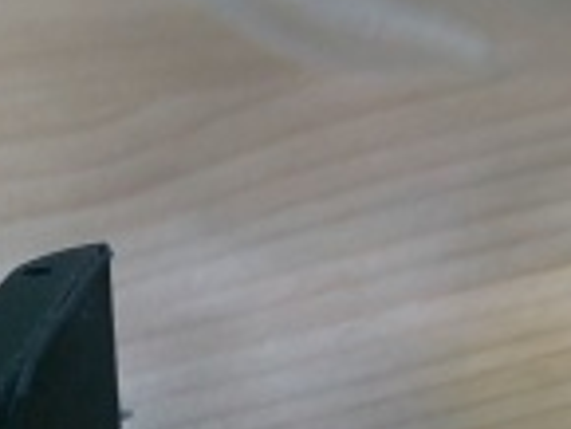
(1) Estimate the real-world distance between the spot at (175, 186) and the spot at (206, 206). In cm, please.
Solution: 0.7 cm
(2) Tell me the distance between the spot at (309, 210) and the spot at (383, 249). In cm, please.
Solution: 1.5 cm
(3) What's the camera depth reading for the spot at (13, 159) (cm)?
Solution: 15.8 cm
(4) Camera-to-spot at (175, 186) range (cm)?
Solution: 15.5 cm
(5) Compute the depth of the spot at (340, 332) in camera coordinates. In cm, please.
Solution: 13.7 cm
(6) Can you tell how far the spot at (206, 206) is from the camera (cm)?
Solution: 15.2 cm
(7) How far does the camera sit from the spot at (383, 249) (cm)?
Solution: 14.6 cm
